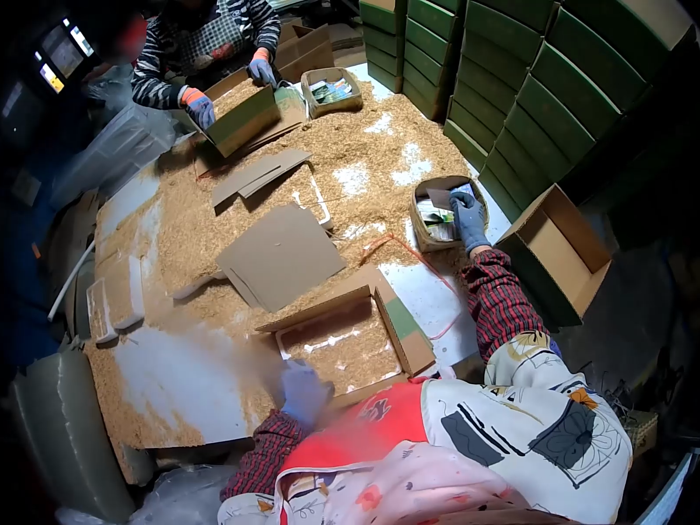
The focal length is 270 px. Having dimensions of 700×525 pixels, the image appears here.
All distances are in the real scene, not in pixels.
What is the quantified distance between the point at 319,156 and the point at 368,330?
1.828 feet

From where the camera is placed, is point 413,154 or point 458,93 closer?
point 458,93

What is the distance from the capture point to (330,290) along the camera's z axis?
69.4cm

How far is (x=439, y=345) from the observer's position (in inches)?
25.46

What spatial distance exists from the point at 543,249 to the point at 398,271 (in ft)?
1.263

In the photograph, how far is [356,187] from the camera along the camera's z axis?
78.8 cm

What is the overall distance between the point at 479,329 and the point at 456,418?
9.24 inches

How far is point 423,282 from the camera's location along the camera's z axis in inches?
27.56

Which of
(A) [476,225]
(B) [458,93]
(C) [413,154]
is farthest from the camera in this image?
(C) [413,154]

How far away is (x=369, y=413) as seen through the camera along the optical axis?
340mm

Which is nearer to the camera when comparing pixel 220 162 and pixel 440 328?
pixel 440 328

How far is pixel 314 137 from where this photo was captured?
80.9 centimetres

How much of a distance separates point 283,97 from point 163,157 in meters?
0.624

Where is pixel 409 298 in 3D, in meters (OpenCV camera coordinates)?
(0.154, 0.095, 0.689)

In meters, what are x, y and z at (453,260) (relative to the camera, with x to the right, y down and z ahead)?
(0.280, -0.007, 0.687)

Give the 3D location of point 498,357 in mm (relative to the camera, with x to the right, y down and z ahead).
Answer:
(219, 142, 336)

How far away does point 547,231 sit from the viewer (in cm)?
51.5

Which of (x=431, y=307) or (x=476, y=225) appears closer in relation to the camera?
(x=476, y=225)

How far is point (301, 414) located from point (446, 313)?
449 mm

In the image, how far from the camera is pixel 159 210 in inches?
34.60

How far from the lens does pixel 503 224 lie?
703 mm

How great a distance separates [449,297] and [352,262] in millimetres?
276

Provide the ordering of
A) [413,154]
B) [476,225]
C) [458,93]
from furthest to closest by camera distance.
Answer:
[413,154]
[458,93]
[476,225]
